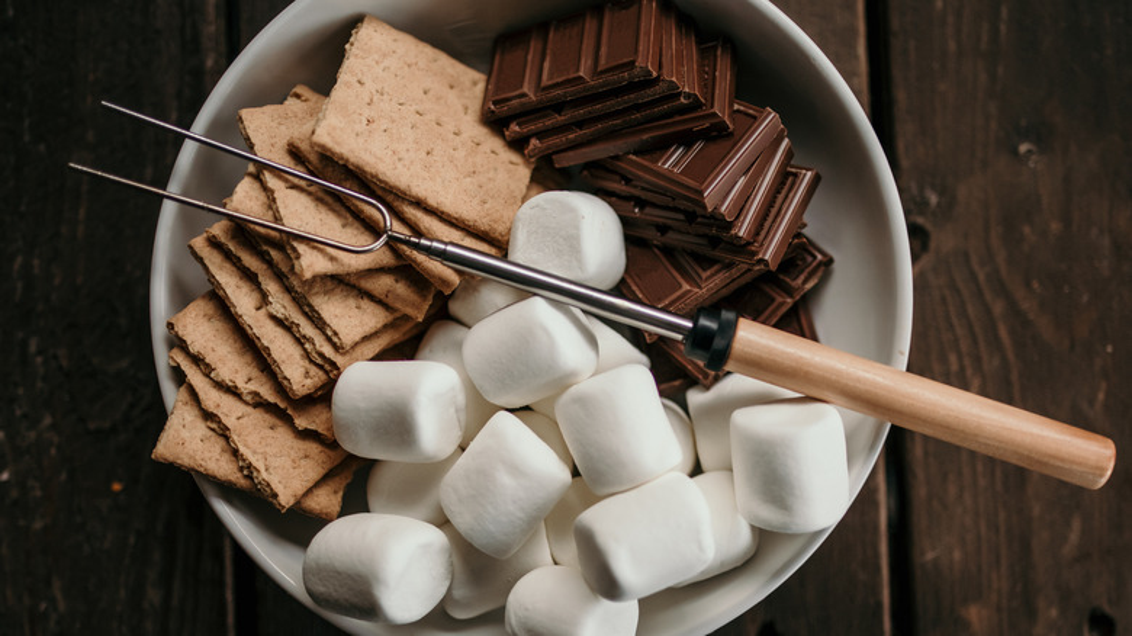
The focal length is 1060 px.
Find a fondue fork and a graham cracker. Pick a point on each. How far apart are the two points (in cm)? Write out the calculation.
Fondue fork: at (737, 349), depth ≈ 27.6 cm
Graham cracker: at (421, 129), depth ≈ 29.9 cm
Offset across the image ≈ 10.5 cm
Depth offset = 29.9 - 27.6 = 2.3 cm
Total distance = sqrt(offset across the image^2 + depth offset^2) = sqrt(10.5^2 + 2.3^2) = 10.7 cm
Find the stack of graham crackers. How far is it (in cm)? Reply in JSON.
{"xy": [318, 288], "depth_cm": 29.3}
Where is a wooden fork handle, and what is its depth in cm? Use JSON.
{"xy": [922, 404], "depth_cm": 27.5}
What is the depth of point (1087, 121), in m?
0.333
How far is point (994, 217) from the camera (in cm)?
33.3
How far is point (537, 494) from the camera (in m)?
0.283
